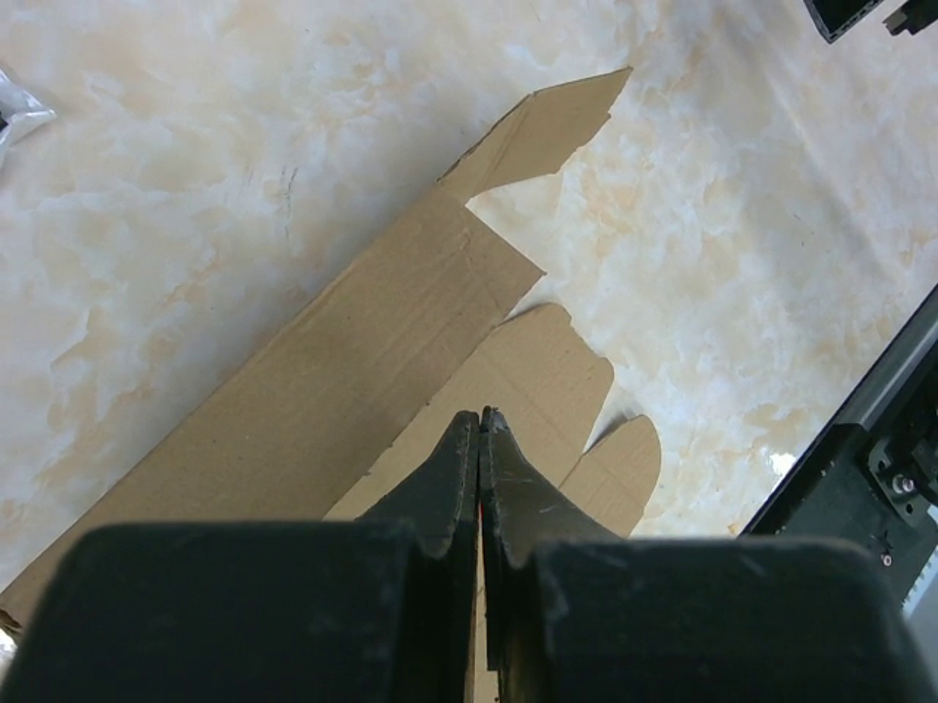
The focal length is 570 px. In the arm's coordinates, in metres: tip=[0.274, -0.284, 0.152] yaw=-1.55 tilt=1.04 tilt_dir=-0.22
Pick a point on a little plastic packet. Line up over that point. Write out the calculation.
Little plastic packet: at (24, 113)
Going straight down, the gripper lands at: (379, 425)
Error right in the picture ~ -0.143 m
Error up in the picture ~ 0.117 m
Picture right, in the arm's axes = (cos(yaw), sin(yaw)) = (cos(-1.55), sin(-1.55)) = (0.021, -1.000)
Picture up, in the arm's axes = (-sin(yaw), cos(yaw)) = (1.000, 0.021)
Move = error right * picture right + error up * picture up = -0.143 * (0.021, -1.000) + 0.117 * (1.000, 0.021) = (0.114, 0.145) m
New position = tip + move = (0.274, -0.284) + (0.114, 0.145) = (0.388, -0.139) m
Length of the move = sqrt(0.114**2 + 0.145**2) = 0.184 m
Lined up before the move (within 0.02 m)? 0.184 >= 0.02, so no
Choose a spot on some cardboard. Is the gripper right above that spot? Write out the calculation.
Cardboard: at (295, 428)
Going straight down, the gripper lands at: (379, 425)
Error right in the picture ~ -0.044 m
Error up in the picture ~ -0.001 m
Picture right, in the arm's axes = (cos(yaw), sin(yaw)) = (cos(-1.55), sin(-1.55)) = (0.021, -1.000)
Picture up, in the arm's axes = (-sin(yaw), cos(yaw)) = (1.000, 0.021)
Move = error right * picture right + error up * picture up = -0.044 * (0.021, -1.000) + (-0.001) * (1.000, 0.021) = (-0.002, 0.044) m
New position = tip + move = (0.274, -0.284) + (-0.002, 0.044) = (0.272, -0.240) m
Length of the move = sqrt((-0.002)**2 + 0.044**2) = 0.044 m
Lined up (within 0.02 m)? 0.044 >= 0.02, so no
